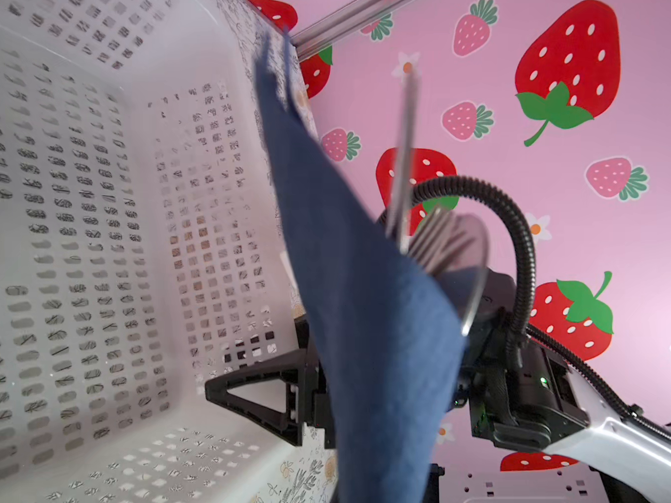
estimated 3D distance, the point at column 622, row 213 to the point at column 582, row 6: 33.4 cm
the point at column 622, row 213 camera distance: 54.7 cm
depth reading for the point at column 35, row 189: 25.6 cm
